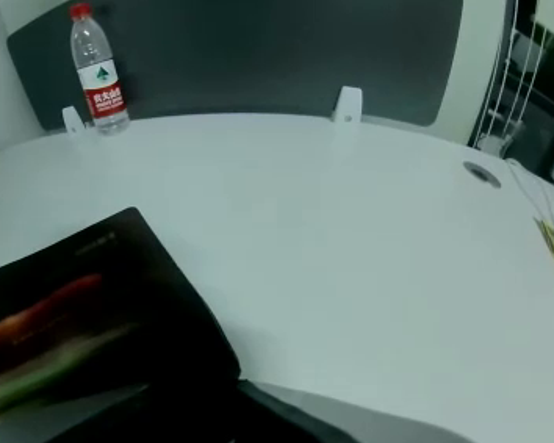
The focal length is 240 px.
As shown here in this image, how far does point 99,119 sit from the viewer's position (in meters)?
0.318

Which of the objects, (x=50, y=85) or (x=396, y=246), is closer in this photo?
(x=396, y=246)

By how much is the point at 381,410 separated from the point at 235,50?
441 millimetres

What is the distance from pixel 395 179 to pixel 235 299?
22.6cm

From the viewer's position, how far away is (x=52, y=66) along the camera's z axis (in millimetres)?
291

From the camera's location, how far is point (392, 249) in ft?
0.602

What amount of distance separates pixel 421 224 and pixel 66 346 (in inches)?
11.39

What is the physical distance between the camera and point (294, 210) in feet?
0.675

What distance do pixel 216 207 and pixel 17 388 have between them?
199 millimetres

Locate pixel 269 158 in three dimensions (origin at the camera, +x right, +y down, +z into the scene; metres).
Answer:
(-0.007, -0.071, 0.274)

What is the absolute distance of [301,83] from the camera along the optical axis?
1.213 ft

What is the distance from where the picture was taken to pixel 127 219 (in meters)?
0.174

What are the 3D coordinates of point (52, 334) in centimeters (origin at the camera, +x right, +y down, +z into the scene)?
(-13.5, 6.6, 9.0)

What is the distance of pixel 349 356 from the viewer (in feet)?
0.386

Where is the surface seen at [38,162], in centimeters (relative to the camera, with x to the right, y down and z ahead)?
(-41.3, -13.3, 28.8)

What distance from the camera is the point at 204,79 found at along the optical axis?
36.1 centimetres

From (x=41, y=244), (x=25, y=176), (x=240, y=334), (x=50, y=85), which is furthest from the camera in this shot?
(x=50, y=85)

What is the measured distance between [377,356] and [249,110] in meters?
0.399

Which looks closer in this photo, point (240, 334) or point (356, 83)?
point (240, 334)

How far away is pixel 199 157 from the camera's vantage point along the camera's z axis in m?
0.272

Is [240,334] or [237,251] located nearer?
[240,334]

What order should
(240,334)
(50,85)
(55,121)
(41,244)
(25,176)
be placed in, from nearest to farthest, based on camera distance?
1. (240,334)
2. (41,244)
3. (25,176)
4. (50,85)
5. (55,121)

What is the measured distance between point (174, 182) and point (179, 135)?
13.9cm
